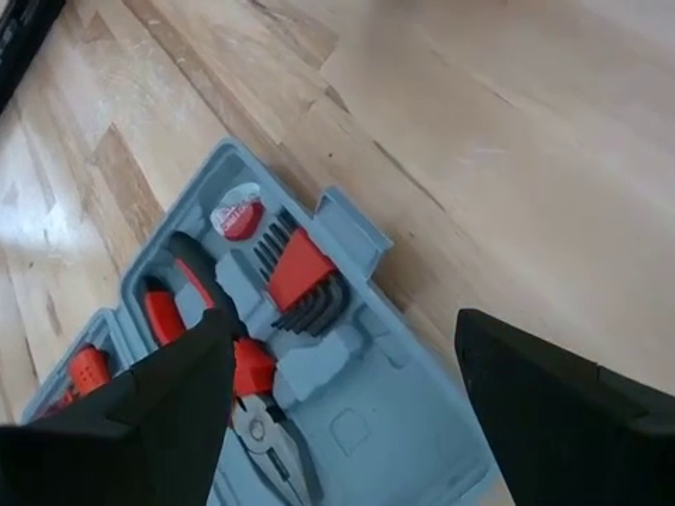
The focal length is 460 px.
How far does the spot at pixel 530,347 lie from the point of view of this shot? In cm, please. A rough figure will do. Approximately 9 cm
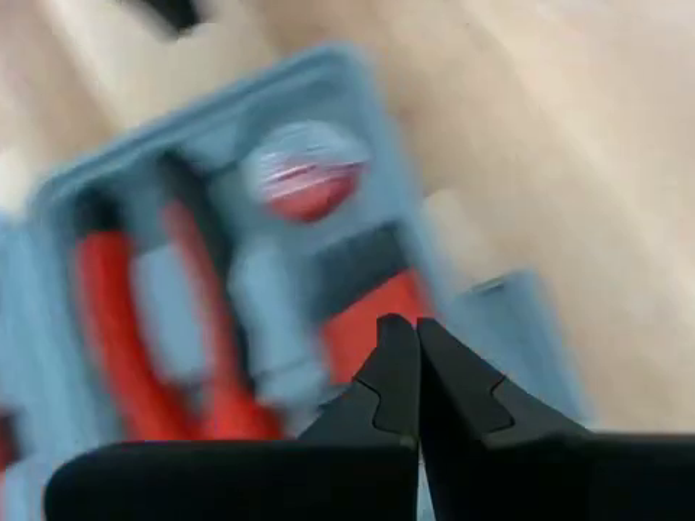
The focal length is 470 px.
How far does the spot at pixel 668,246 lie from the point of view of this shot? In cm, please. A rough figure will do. Approximately 13 cm
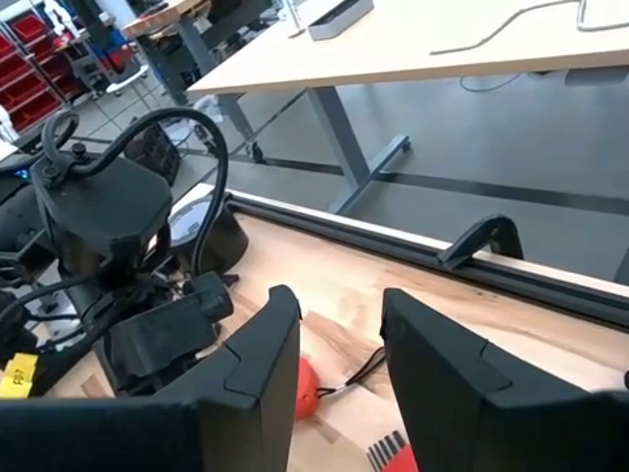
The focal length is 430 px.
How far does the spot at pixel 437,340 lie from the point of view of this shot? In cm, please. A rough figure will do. Approximately 8 cm
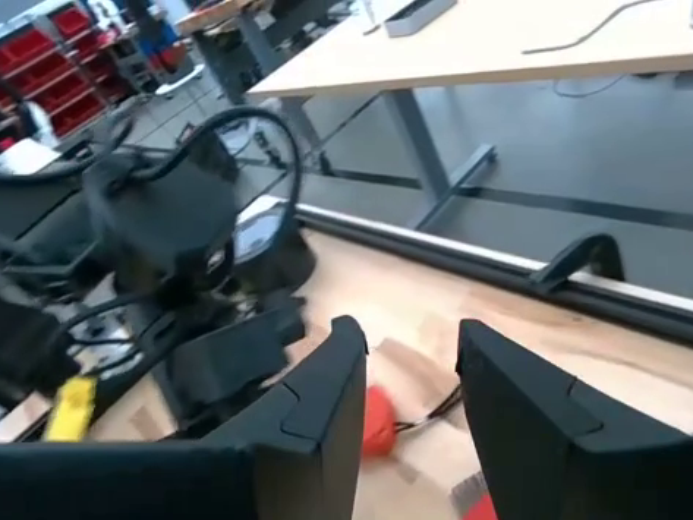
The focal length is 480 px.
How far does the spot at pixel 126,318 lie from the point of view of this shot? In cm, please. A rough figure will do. Approximately 30 cm
